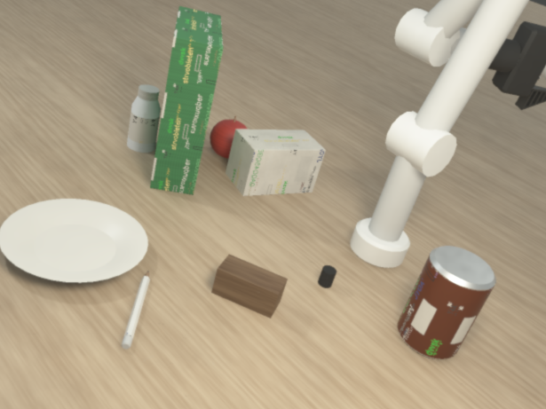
[request] The cap at (327, 276) is how far from the camera? Reply in plain English.
[reply] Approximately 69.6 centimetres.
[request] The box at (187, 100) is how far from the camera? Reply in plain English.
[reply] Approximately 74.0 centimetres.
[request] The block at (249, 286) is how far from the camera? Reply in plain English.
[reply] Approximately 62.4 centimetres.
